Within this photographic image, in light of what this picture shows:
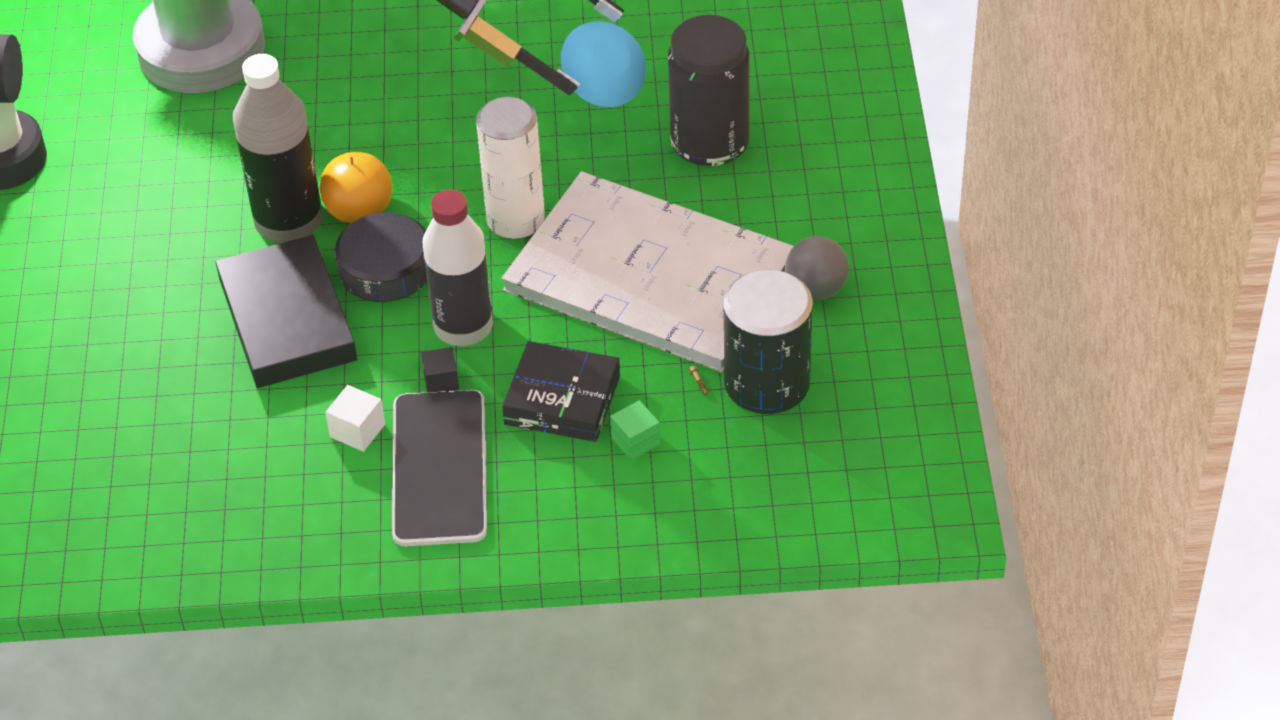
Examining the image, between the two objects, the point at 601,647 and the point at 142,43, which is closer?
the point at 142,43

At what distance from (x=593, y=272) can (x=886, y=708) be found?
75.5cm

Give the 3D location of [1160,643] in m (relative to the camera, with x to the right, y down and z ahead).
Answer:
(0.446, 0.243, 2.263)

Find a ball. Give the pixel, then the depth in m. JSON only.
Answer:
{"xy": [819, 266], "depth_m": 2.300}

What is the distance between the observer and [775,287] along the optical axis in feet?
7.230

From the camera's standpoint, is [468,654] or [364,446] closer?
[364,446]

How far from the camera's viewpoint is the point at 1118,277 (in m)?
2.344

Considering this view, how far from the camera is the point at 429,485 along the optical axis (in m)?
2.206

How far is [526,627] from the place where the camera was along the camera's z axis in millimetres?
2950

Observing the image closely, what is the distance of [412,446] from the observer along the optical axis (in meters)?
2.234

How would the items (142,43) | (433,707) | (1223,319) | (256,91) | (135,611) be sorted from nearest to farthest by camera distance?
(1223,319)
(135,611)
(256,91)
(142,43)
(433,707)

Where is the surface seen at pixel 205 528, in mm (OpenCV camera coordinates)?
(-361, 140, 2194)

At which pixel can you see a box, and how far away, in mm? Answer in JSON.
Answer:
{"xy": [286, 311], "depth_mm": 2317}

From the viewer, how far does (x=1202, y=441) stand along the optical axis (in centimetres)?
205.6

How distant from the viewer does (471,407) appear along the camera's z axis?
89.01 inches

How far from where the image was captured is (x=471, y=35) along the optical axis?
7.754ft

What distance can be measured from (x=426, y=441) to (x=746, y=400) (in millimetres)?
274

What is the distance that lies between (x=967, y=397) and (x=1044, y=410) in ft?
1.762

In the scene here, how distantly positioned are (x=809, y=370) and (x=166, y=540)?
55.8 cm
